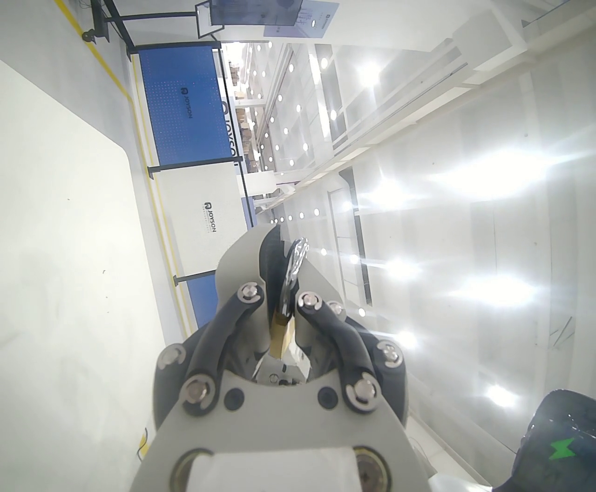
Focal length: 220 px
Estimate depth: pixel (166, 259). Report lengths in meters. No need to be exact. 2.86 meters.
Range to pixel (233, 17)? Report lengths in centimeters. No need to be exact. 192 centimeters.
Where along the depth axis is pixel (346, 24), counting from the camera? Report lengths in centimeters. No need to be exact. 253 centimeters.
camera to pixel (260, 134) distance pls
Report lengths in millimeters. 7543 millimeters.
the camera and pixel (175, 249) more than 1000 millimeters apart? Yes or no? Yes.
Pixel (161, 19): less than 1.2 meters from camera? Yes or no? No.
